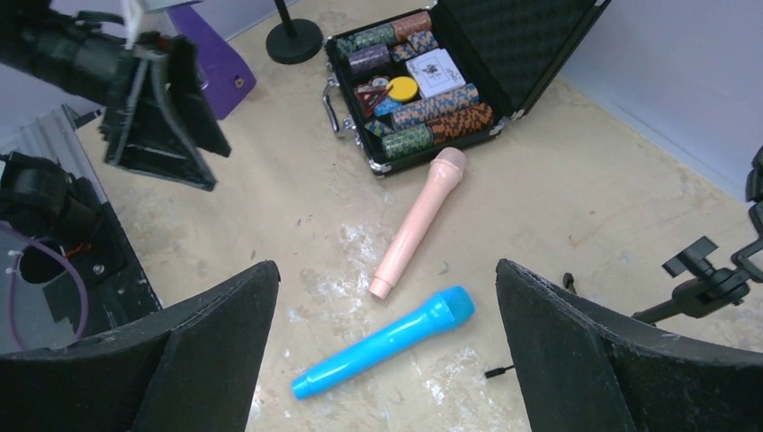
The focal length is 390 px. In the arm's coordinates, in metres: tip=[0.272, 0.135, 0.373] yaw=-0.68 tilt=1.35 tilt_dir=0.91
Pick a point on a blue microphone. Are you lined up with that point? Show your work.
Blue microphone: at (446, 310)
Going straight down, the gripper lands at: (417, 398)
Offset right in the picture: about 0.039 m
Offset up in the picture: about 0.087 m
Picture right, in the arm's axes = (cos(yaw), sin(yaw)) = (cos(-0.68), sin(-0.68)) = (0.778, -0.629)
Picture up, in the arm's axes = (-sin(yaw), cos(yaw)) = (0.629, 0.778)
Move = offset right * picture right + offset up * picture up = 0.039 * (0.778, -0.629) + 0.087 * (0.629, 0.778) = (0.085, 0.043) m
Target = tip + move = (0.272, 0.135) + (0.085, 0.043) = (0.357, 0.178) m
Length of the move = sqrt(0.085^2 + 0.043^2) = 0.095 m
Lined up (within 0.02 m)? 0.095 >= 0.02, so no
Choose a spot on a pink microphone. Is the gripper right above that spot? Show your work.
Pink microphone: at (449, 164)
Going straight down, the gripper lands at: (417, 398)
Offset right in the picture: about 0.058 m
Offset up in the picture: about 0.288 m
Picture right, in the arm's axes = (cos(yaw), sin(yaw)) = (cos(-0.68), sin(-0.68)) = (0.778, -0.629)
Picture up, in the arm's axes = (-sin(yaw), cos(yaw)) = (0.629, 0.778)
Move = offset right * picture right + offset up * picture up = 0.058 * (0.778, -0.629) + 0.288 * (0.629, 0.778) = (0.226, 0.188) m
Target = tip + move = (0.272, 0.135) + (0.226, 0.188) = (0.498, 0.323) m
Length of the move = sqrt(0.226^2 + 0.188^2) = 0.294 m
Lined up (within 0.02 m)? 0.294 >= 0.02, so no
